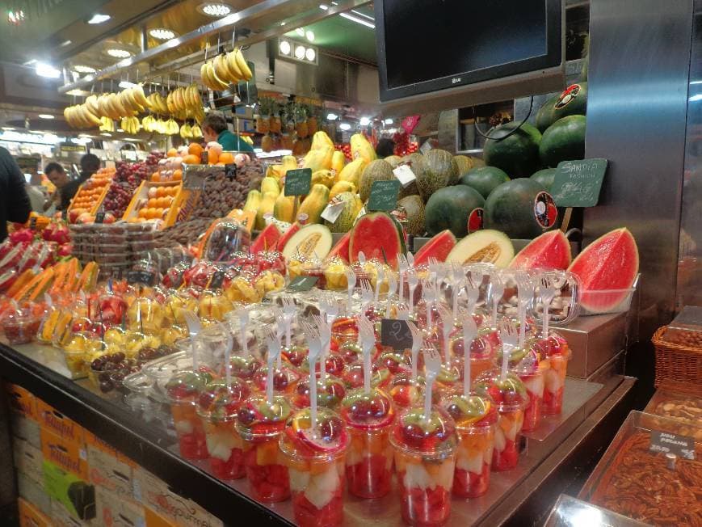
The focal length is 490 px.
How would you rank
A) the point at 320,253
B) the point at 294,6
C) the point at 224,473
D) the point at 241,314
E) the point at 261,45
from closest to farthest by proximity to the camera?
the point at 224,473 < the point at 241,314 < the point at 320,253 < the point at 294,6 < the point at 261,45

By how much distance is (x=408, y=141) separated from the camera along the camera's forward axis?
3.63m

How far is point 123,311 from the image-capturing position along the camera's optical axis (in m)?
1.83

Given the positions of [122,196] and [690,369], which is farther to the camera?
[122,196]

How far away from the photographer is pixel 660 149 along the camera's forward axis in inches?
74.3

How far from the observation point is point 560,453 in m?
1.09

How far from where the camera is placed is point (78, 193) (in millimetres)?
4861

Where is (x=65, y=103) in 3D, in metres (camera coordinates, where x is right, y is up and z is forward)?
(-5.69, 3.18, 9.68)

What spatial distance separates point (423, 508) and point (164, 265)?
2.03 m

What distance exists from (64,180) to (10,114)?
383 cm

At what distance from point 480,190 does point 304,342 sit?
4.35ft

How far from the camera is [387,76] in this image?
265 cm

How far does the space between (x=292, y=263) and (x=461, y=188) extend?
86 cm

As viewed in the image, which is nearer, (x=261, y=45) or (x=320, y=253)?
(x=320, y=253)

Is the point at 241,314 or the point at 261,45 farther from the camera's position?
the point at 261,45

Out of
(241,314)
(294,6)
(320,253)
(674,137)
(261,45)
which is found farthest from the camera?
(261,45)

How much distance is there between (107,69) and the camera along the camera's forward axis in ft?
16.6

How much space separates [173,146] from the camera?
9.50 meters

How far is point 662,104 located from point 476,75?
0.77 m

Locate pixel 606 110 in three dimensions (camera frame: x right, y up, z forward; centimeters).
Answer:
(105, 63, 199)

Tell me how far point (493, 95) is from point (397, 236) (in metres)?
0.84

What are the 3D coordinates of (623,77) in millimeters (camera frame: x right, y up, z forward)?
(1093, 745, 1949)

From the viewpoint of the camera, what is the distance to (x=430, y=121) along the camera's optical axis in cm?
468
